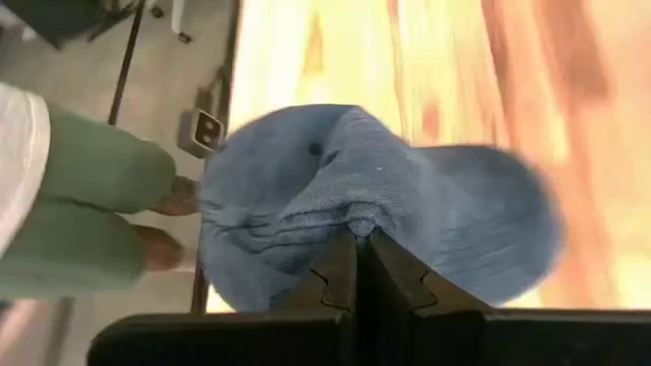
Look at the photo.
The point at (244, 283) lies at roughly 0.111 metres from the camera.
The straight-line distance between the point at (120, 52) and the point at (26, 49) is 1.324 metres.
Between the point at (244, 283) and the point at (389, 158), the distance is 0.066 metres.
For the point at (120, 52) versus the point at (26, 49), the deeper object is the point at (26, 49).
The point at (269, 200) appears at a camera distance of 0.124 metres.
The distance from the camera to the point at (574, 169) is 0.275 metres.
Relative to the camera, the point at (389, 158) sits at a depth of 0.117 metres.
